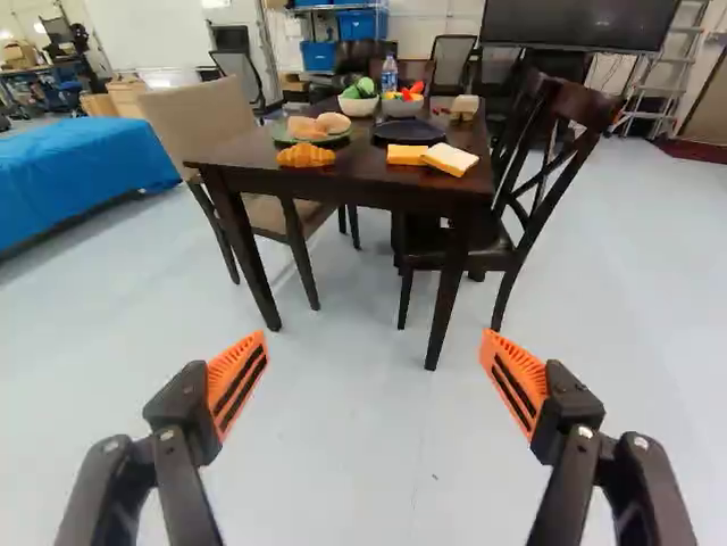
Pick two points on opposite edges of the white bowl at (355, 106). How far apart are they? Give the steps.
Physical size ≈ 14.1 cm
Edges: (340, 106), (376, 106)
Size in the image = 376 − 340 = 36 px
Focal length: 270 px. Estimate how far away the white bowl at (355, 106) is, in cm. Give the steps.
Depth = focal length × physical size / size in the image = 270 × 14.1 / 36 = 105.8 cm
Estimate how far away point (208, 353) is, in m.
1.100
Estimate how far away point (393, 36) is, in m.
3.574
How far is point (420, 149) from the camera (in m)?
0.710
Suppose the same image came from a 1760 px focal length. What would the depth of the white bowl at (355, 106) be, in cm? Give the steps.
Depth = focal length × physical size / size in the image = 1760 × 14.1 / 36 = 689.3 cm
